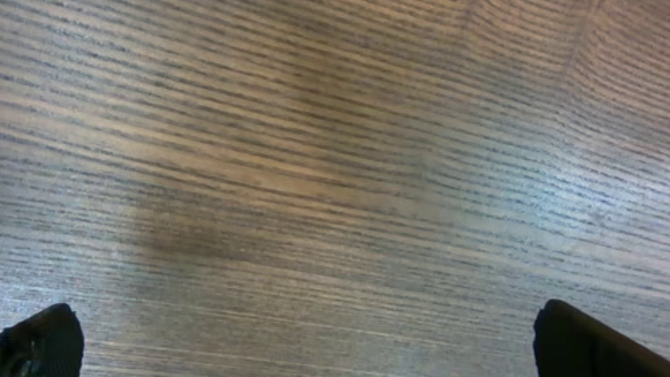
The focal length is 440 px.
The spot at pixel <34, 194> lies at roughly 11 cm from the camera.
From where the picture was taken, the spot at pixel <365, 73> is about 12 cm away.
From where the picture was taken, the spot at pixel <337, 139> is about 13 cm away.
